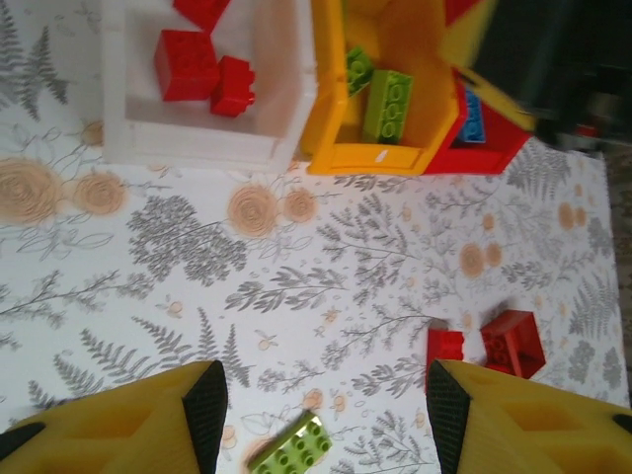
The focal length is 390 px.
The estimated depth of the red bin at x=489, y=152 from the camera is 39 cm.
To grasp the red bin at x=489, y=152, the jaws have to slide right.
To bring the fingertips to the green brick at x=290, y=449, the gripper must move 2 cm to the left, 20 cm down and 12 cm forward.
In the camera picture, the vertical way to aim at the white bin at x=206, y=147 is up.
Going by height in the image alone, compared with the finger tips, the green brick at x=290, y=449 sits lower.
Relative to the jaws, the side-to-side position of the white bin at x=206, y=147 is 8 cm to the left.
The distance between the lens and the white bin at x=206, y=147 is 25 cm.
